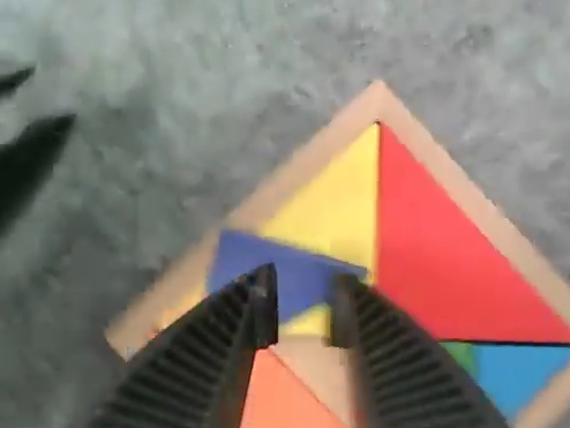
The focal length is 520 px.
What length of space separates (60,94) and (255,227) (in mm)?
79

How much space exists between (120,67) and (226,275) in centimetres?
7.9

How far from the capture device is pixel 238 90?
178mm

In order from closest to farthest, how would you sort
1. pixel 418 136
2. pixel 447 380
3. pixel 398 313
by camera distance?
pixel 447 380, pixel 398 313, pixel 418 136

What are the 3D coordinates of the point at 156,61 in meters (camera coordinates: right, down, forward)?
(-0.043, -0.052, 0.177)

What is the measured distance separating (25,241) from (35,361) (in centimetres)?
4.0

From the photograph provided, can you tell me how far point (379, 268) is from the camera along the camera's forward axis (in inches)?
6.66

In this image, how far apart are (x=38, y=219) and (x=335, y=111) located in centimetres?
10.6

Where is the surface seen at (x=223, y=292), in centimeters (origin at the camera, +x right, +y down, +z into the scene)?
(-1.3, 1.7, 11.5)

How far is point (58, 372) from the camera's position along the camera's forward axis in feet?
0.589

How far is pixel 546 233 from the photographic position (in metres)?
0.182

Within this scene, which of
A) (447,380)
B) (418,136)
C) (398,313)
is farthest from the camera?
(418,136)

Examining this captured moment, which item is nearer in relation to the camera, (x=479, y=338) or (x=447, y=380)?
(x=447, y=380)

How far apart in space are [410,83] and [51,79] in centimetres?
12.1

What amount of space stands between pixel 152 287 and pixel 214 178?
42mm

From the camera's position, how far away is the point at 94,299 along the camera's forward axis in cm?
17.9

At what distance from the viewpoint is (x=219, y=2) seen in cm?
17.8

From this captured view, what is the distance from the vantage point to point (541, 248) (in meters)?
0.182

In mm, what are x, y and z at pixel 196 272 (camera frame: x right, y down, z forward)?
(-28, 19, 170)

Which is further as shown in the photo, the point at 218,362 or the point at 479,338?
the point at 479,338

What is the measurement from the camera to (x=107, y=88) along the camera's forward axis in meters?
0.177

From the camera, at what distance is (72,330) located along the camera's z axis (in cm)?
17.9

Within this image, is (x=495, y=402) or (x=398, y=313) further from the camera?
(x=495, y=402)
